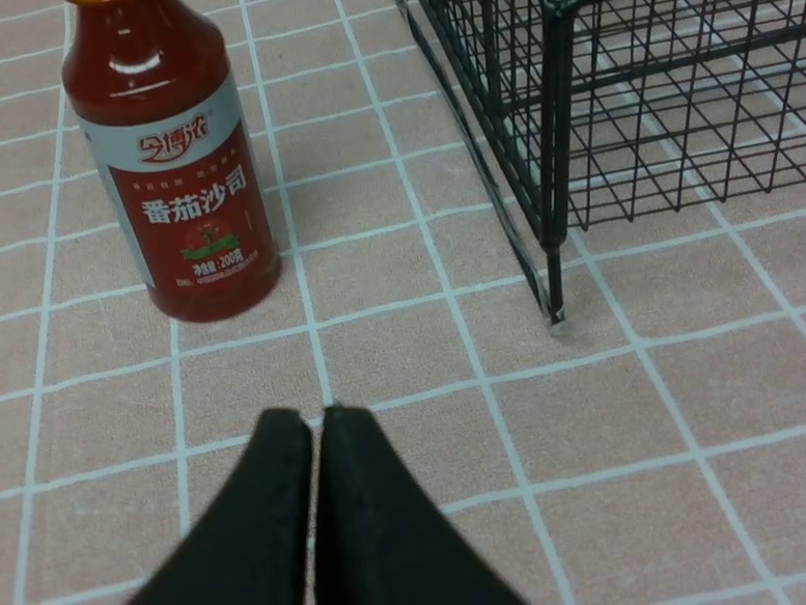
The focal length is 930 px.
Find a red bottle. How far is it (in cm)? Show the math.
Position in the image: (150, 87)
Edges: (73, 106), (228, 63)
Apparent size = √((228 - 73)² + (106 - 63)²) = 161 px
Real size ≈ 4.7 cm
Distance = focal length × real size / apparent size = 930 × 4.7 / 161 = 27.1 cm
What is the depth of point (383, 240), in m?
0.347
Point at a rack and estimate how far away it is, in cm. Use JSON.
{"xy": [681, 11], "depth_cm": 41.6}
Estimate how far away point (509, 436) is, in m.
0.276
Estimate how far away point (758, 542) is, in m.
0.240
